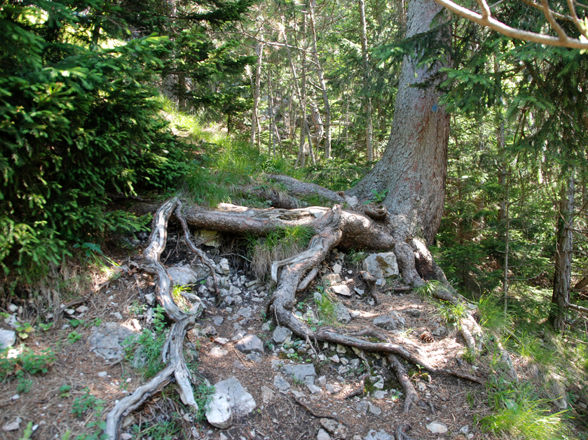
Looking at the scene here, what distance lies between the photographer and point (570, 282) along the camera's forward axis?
7.44 meters

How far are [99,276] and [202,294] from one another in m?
1.30

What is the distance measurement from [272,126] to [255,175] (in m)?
7.88

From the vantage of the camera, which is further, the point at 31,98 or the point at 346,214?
the point at 346,214

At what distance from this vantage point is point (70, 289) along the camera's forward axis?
11.7 ft

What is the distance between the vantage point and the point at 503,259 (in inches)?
317

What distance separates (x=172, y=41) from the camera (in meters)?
4.62

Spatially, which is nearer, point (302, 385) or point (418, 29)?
point (302, 385)

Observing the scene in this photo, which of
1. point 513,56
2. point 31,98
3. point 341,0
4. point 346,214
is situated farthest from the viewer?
point 341,0

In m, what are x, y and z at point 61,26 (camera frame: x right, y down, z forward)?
(-2.29, -1.90, 3.37)

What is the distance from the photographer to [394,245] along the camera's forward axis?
584 centimetres

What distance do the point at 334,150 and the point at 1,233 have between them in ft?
32.8

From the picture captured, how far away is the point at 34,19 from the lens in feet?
13.7

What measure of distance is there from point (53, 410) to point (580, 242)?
1006 centimetres

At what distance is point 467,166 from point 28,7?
9.46 metres

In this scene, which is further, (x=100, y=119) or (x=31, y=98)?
(x=100, y=119)

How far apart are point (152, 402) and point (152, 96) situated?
3.18 metres

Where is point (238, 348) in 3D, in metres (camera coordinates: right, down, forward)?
(-0.63, 1.45, 3.91)

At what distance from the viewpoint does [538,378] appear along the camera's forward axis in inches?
172

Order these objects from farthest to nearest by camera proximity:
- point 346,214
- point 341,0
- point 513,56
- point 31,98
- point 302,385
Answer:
point 341,0, point 346,214, point 513,56, point 302,385, point 31,98

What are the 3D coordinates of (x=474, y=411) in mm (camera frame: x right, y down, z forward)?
(1794, 1916, 3528)

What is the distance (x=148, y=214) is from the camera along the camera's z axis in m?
4.44

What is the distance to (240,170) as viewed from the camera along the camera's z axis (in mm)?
6429
